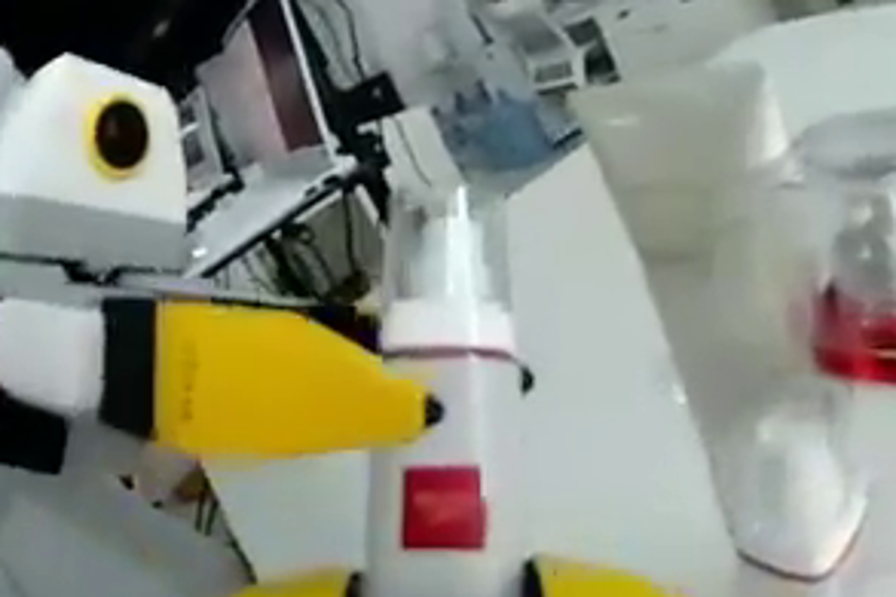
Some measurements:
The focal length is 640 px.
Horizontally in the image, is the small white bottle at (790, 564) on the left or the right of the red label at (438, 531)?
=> Right
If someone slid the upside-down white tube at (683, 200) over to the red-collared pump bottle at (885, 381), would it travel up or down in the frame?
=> Down
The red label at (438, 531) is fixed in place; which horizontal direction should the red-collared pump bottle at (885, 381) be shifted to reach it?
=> Left
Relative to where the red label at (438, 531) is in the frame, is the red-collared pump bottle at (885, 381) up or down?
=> Up
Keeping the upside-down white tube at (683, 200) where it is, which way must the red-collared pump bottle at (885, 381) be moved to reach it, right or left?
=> Left
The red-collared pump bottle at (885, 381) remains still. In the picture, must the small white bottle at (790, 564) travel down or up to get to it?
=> Up
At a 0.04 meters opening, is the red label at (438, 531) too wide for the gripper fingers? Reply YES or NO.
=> NO
